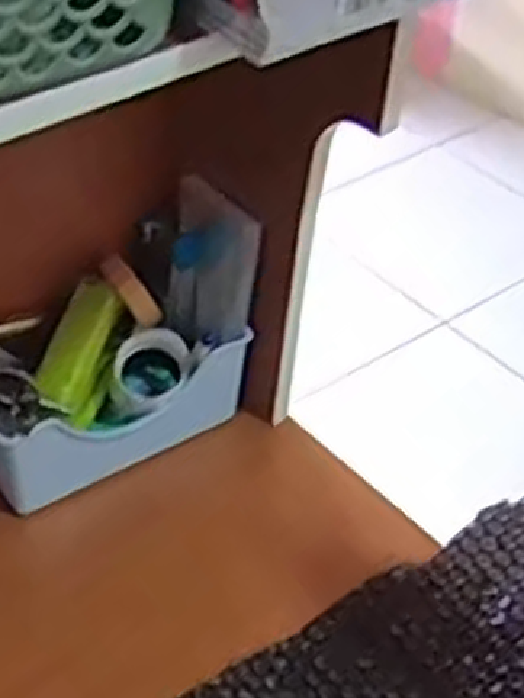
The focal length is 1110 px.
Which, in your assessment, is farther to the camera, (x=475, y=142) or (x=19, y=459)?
(x=475, y=142)

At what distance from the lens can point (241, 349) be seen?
2.100 feet

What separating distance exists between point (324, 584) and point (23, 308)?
0.733ft

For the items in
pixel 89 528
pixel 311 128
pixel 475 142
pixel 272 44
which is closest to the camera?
pixel 272 44

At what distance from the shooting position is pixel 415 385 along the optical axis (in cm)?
184.8

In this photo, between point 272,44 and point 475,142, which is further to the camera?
point 475,142

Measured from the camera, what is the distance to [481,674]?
1.804 feet

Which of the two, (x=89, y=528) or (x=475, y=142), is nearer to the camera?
(x=89, y=528)

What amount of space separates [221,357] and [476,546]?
17.2cm

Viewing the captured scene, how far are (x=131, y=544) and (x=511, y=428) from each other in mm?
1271

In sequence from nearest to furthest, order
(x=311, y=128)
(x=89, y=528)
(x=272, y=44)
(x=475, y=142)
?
(x=272, y=44) < (x=311, y=128) < (x=89, y=528) < (x=475, y=142)

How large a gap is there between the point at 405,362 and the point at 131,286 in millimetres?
1278

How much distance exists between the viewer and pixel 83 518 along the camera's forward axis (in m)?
0.609

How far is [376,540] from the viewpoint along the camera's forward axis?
61.3 cm

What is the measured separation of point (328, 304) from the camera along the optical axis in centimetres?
194.6

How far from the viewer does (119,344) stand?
646mm

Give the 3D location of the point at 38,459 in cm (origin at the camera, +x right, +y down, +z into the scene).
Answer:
(-11.7, 5.8, 57.4)

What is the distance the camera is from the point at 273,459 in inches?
25.96

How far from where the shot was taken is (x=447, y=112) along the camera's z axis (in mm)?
2175

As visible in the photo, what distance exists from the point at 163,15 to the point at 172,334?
0.274 meters

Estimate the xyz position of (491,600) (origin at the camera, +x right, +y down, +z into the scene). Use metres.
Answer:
(0.115, 0.128, 0.576)

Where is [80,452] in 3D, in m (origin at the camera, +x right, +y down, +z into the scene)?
(-0.099, 0.056, 0.597)

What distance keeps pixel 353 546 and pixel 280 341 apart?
0.395 ft
